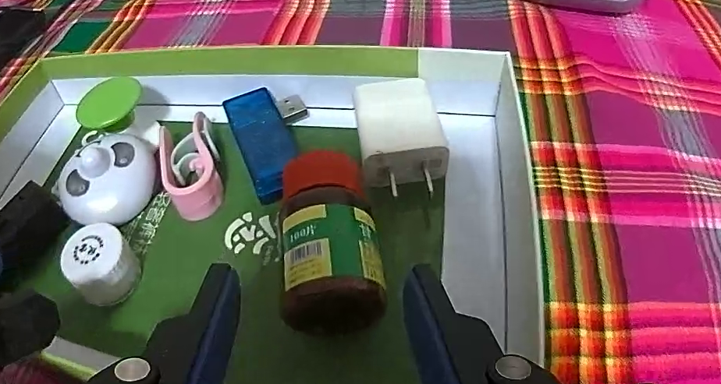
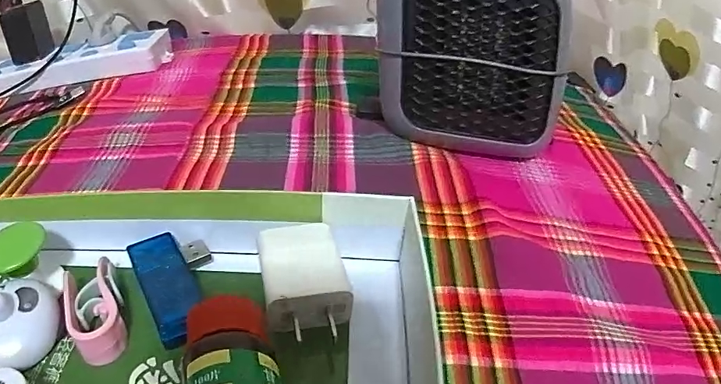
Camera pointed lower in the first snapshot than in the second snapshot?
yes

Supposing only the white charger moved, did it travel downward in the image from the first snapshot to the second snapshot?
yes

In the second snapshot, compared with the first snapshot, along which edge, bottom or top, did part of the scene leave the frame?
bottom

